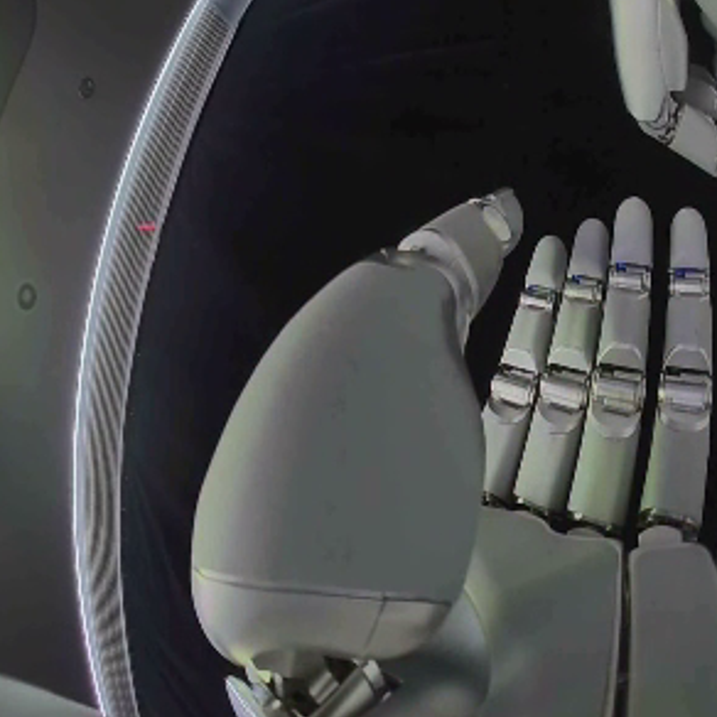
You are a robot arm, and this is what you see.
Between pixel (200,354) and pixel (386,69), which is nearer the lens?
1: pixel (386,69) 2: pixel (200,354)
1
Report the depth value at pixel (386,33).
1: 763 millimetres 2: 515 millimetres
1
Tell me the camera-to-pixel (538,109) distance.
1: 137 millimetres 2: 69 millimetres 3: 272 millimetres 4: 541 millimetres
4
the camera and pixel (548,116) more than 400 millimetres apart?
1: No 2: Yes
2
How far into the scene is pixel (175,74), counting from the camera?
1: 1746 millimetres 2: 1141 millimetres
2
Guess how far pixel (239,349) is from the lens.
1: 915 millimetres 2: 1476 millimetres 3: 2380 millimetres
1
